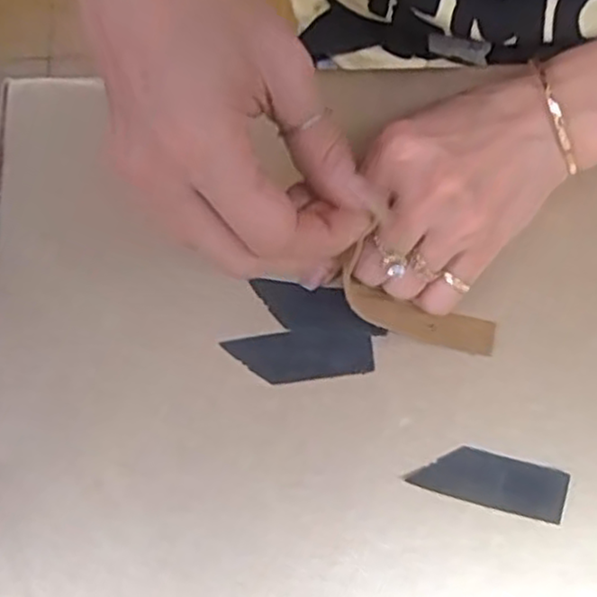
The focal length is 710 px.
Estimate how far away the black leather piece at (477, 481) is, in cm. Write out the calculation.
Endpoints: (404, 476), (562, 515)
Real span ~ 6.9 cm
Apparent span = sqrt((562 - 404)**2 + (515 - 476)**2) = 163 px
Distance = focal length * real span / apparent span = 710 * 6.9 / 163 = 30.1 cm
